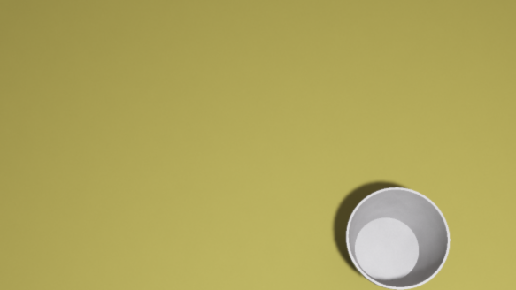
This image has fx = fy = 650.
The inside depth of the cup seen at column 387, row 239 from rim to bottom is 54 millimetres.
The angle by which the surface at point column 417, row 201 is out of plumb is 8°.
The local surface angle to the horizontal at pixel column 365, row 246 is 0°.
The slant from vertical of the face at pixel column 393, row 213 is 15°.
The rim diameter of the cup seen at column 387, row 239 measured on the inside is 74 millimetres.
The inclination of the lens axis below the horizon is 72°.
